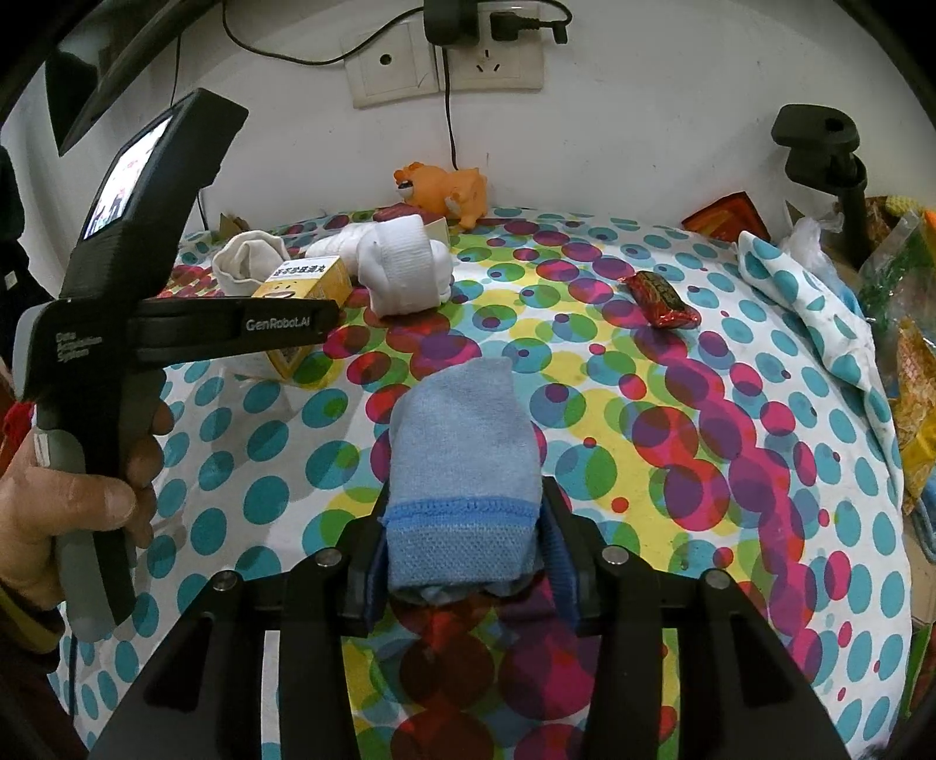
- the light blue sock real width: 41 mm
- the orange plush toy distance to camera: 254 mm
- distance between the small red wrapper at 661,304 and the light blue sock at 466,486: 144 mm
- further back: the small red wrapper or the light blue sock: the small red wrapper
